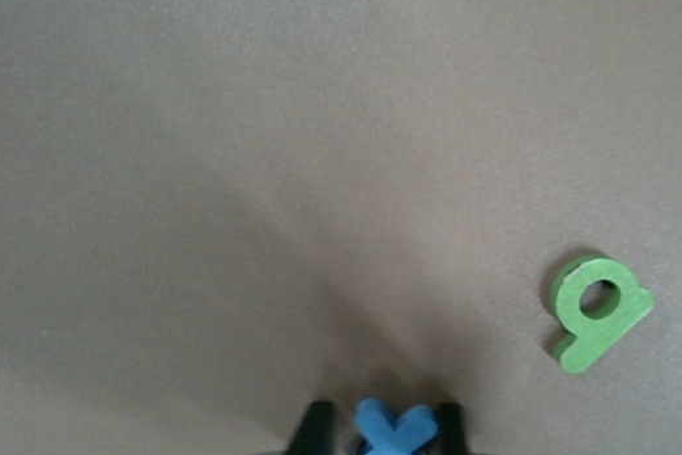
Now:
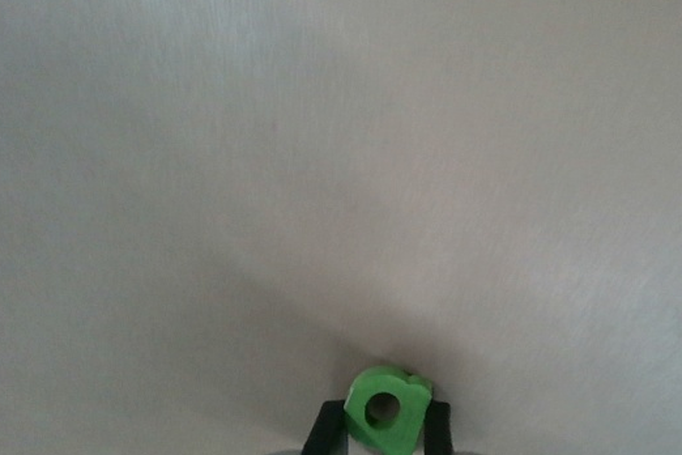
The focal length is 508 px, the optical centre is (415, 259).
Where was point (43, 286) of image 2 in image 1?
[258, 67]
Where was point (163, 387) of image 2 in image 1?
[369, 206]
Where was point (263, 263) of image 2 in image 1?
[510, 80]
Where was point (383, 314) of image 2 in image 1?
[630, 162]
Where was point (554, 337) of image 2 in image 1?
out of view
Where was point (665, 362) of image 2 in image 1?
out of view
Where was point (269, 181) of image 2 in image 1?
out of view
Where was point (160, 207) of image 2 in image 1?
out of view
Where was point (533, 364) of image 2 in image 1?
out of view
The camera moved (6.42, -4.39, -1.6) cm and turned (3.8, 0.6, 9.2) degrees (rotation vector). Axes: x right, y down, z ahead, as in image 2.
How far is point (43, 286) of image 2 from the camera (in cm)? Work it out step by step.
In image 1: (258, 67)
Lens distortion: small
With the camera's turn undone = (258, 67) rotated by (-3.8, -0.6, -9.2) degrees = (230, 131)
Parallax in x = 230 - 43 = 187 px
Pixels from centre = 230 - 415 = -185 px
Depth = (focal length * move right - pixels from centre * move ahead) / parallax = (508 * 6.42 - (-185) * (-1.6)) / 187 = (3261.36 - 296) / 187 = 2965.36 / 187 = 15.9 cm
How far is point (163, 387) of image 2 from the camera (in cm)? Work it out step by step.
In image 1: (369, 206)
Lens distortion: small
With the camera's turn undone = (369, 206) rotated by (-3.8, -0.6, -9.2) degrees = (359, 248)
Parallax in x = 359 - 163 = 196 px
Pixels from centre = 359 - 415 = -56 px
Depth = (focal length * move right - pixels from centre * move ahead) / parallax = (508 * 6.42 - (-56) * (-1.6)) / 196 = (3261.36 - 89.6) / 196 = 3171.76 / 196 = 16.2 cm
